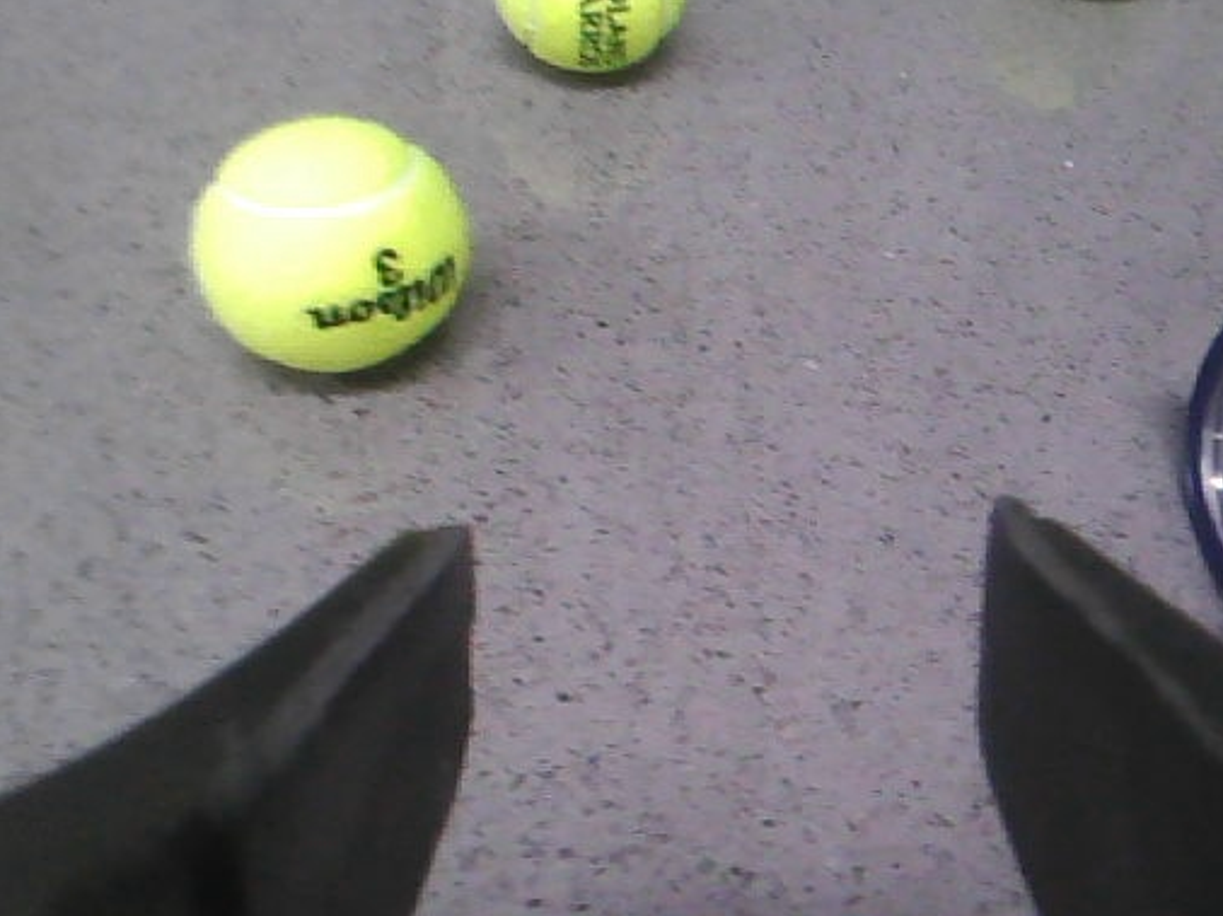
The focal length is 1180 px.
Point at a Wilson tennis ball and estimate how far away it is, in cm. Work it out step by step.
Pixel: (329, 250)
Endpoints: (331, 117), (331, 370)
Size in the image = 370 − 117 = 253 px
True size ≈ 6.5 cm
Depth = focal length × true size / size in the image = 1180 × 6.5 / 253 = 30.3 cm
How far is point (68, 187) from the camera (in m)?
0.372
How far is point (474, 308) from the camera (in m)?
0.353
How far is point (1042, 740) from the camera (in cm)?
10.1
